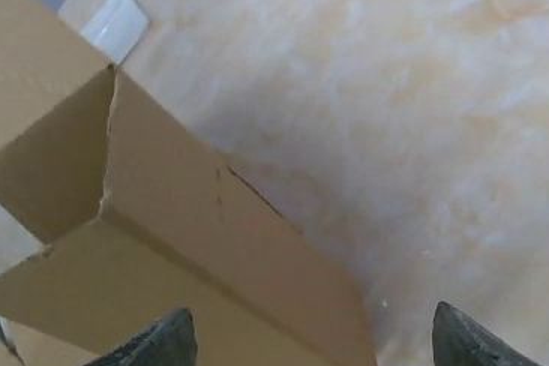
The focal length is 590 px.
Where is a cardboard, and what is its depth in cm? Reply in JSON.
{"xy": [152, 228], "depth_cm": 18.3}
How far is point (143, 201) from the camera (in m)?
0.185
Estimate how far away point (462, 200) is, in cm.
32.5
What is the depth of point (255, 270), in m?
0.233
